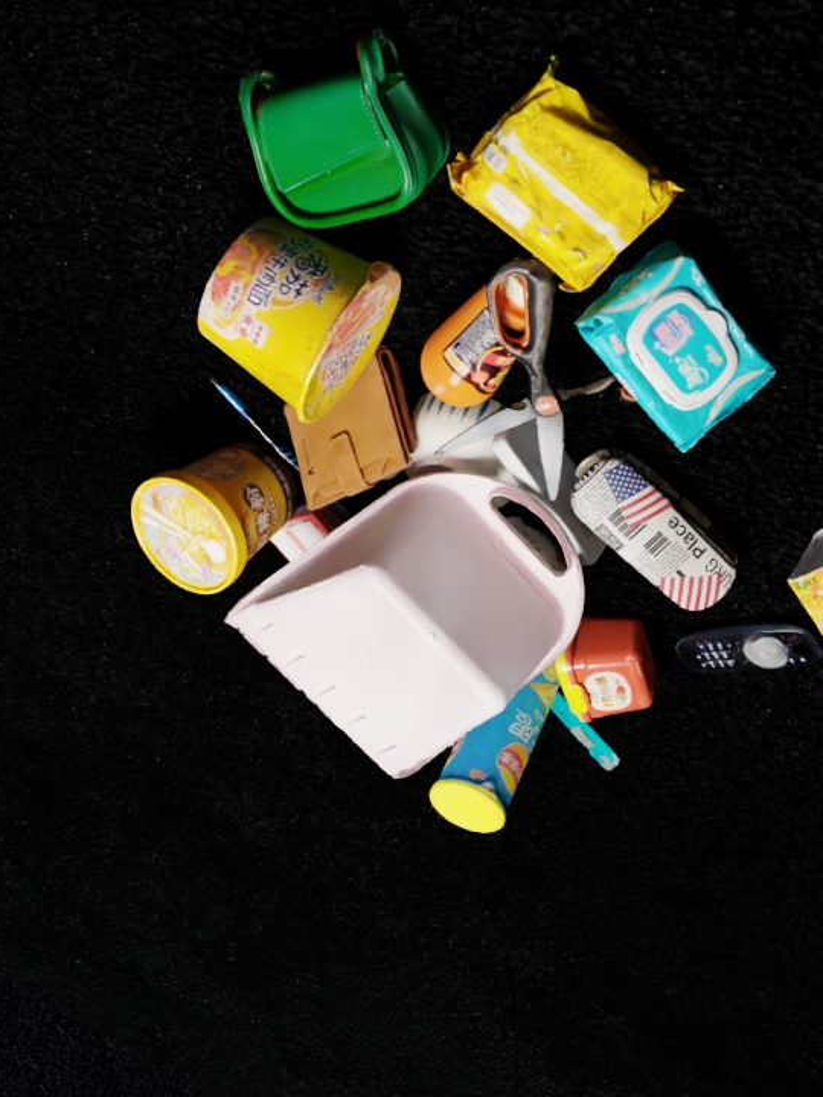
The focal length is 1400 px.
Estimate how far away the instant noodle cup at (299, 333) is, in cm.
108.5
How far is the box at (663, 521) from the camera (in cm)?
115.4
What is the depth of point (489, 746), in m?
1.271
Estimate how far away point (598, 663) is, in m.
1.270
